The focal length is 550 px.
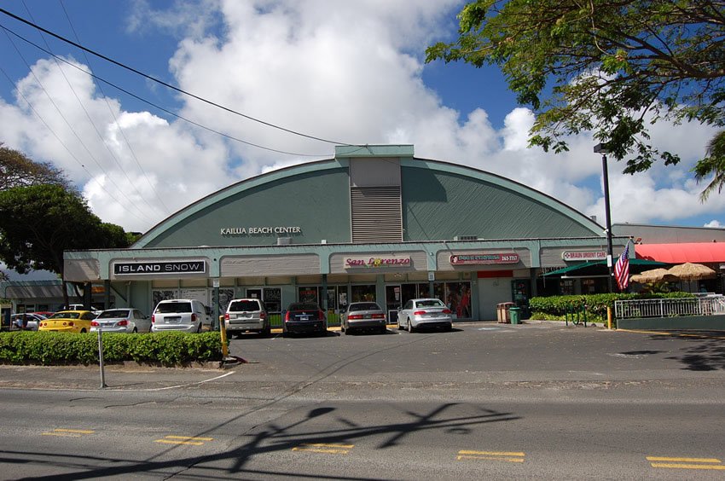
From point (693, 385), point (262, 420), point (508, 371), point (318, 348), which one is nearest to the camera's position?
point (262, 420)

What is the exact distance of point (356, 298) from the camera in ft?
105

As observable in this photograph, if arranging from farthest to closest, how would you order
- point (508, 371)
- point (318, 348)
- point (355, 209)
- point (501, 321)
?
point (355, 209) > point (501, 321) > point (318, 348) > point (508, 371)

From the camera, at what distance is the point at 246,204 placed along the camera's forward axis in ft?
113

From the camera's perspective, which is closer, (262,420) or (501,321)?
(262,420)

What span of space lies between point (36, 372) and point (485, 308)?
2385cm

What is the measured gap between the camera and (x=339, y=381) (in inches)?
462

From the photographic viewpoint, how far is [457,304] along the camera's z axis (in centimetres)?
3228

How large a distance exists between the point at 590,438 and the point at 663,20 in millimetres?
10746

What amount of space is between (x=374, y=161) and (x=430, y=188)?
3.92 metres

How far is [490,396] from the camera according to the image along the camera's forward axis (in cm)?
971

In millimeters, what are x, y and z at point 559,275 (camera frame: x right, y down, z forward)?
(11329, 2040, 31938)

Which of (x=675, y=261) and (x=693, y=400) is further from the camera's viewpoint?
(x=675, y=261)

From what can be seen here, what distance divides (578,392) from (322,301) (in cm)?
2252

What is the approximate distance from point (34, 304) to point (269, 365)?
41.6 metres

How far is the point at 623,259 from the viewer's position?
76.3ft

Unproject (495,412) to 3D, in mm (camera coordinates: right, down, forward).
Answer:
(2028, 2611, 8422)

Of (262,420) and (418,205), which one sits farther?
(418,205)

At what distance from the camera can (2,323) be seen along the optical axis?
1948 centimetres

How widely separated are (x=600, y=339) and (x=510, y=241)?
1406 cm

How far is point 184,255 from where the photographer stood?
1209 inches

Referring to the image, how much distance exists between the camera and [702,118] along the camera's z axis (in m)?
15.2

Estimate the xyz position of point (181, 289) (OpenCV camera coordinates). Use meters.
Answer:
(-10.54, 2.85, 32.22)
